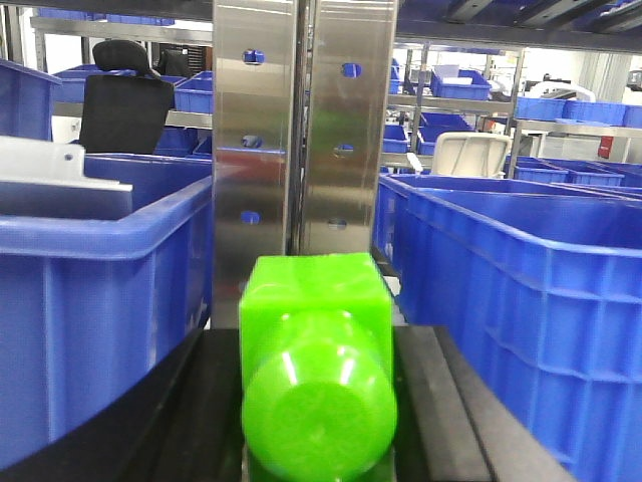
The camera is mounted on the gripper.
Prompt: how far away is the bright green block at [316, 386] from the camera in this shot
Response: 0.082 m

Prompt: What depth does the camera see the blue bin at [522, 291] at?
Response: 0.321 m

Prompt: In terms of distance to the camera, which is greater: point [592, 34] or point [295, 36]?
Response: point [592, 34]

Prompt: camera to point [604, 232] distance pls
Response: 0.721 m

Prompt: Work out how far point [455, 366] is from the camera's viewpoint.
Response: 0.096 m

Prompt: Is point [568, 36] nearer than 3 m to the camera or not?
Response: yes

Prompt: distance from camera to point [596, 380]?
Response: 0.304 m

